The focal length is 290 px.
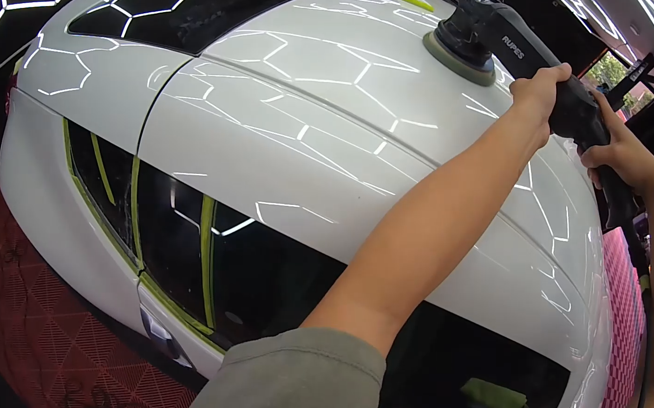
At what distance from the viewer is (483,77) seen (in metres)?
0.381

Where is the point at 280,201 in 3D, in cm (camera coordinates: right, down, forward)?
(-4.8, -0.2, 28.8)

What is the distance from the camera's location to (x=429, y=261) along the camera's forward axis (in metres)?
0.166

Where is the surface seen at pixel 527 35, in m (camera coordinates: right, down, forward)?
(0.254, -0.219, 0.248)

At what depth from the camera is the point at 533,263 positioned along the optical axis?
34.1 cm

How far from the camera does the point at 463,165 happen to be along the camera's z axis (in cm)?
19.2

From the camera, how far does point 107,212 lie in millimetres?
374

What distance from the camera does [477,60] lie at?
361 millimetres

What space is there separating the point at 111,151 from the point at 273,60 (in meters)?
1.316

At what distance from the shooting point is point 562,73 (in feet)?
0.682

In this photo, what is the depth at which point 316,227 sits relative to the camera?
28.6 centimetres

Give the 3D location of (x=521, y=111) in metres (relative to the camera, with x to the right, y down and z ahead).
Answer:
(0.174, -0.085, 0.204)

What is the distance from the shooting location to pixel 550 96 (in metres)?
0.206
